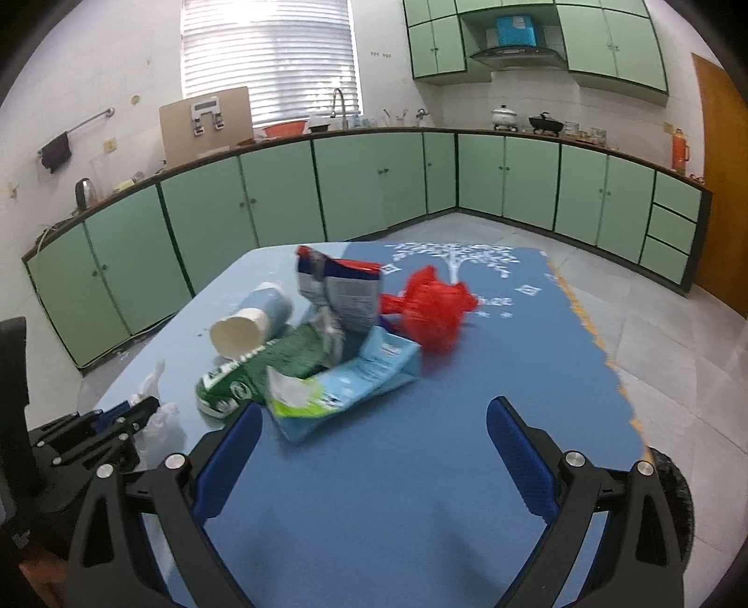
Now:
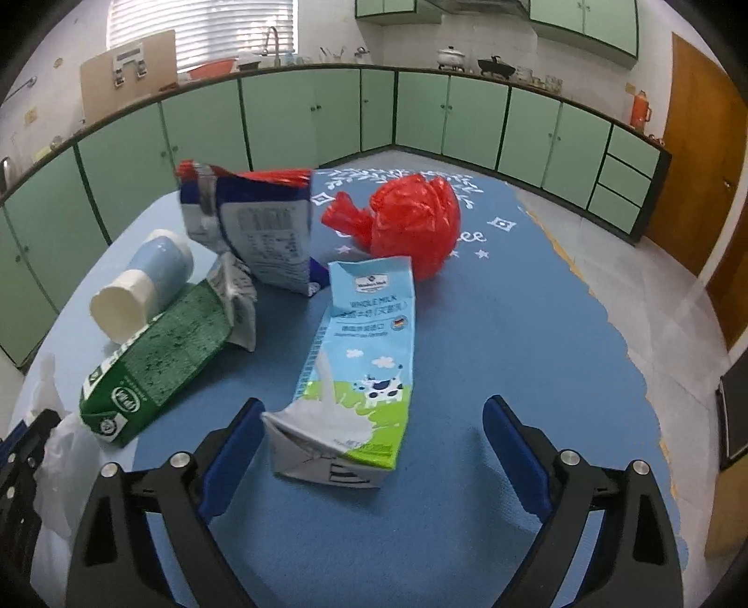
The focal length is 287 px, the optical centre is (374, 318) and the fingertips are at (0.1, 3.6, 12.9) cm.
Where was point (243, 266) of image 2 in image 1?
[336, 316]
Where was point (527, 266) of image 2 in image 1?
[541, 324]
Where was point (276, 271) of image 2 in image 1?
[357, 321]
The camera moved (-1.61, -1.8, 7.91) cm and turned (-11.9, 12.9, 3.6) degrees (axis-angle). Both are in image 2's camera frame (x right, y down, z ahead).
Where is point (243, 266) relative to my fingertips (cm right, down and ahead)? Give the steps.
In image 1: (336, 316)
Lens distortion: too large to triangulate
Depth by eye ≈ 13.5 cm
Right of the camera ≈ -6.7 cm
Down from the camera ≈ -2.7 cm
From the fingertips = (right, down, depth) − fingertips = (-6.7, -2.7, 13.5) − (0.1, 3.6, 12.9) = (-6.8, -6.3, 0.6) cm
Between the fingers? no
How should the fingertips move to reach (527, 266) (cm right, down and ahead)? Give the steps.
In image 1: (541, 324)
Lens distortion: too large to triangulate
Depth by eye ≈ 21.2 cm
Right of the camera ≈ 12.8 cm
Down from the camera ≈ -4.3 cm
From the fingertips = (right, down, depth) − fingertips = (12.8, -4.3, 21.2) − (0.1, 3.6, 12.9) = (12.7, -7.9, 8.3) cm
Between the fingers? no
